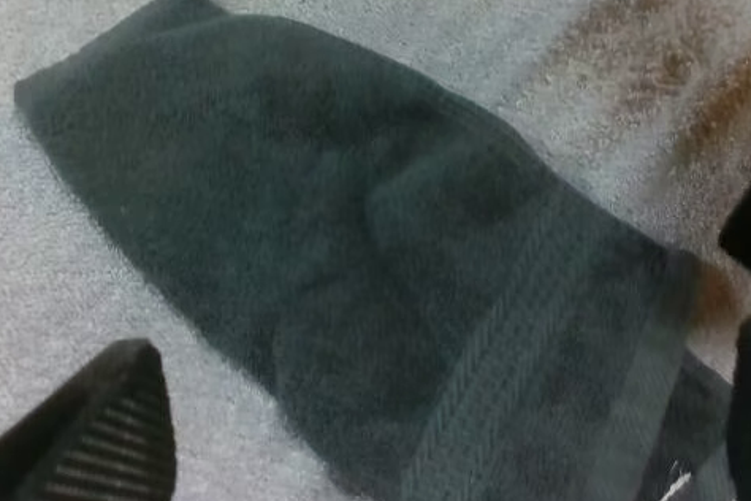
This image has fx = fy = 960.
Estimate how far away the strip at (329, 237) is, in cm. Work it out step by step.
Actual size: about 28.5 cm
Edge pixels: (73, 54), (647, 464)
Size in the image = sqrt((647 - 73)^2 + (464 - 54)^2) = 705 px
Distance from the camera = focal length * actual size / size in the image = 960 * 28.5 / 705 = 38.8 cm
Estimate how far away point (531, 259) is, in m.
0.378
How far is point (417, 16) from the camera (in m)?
0.437
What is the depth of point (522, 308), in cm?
36.7
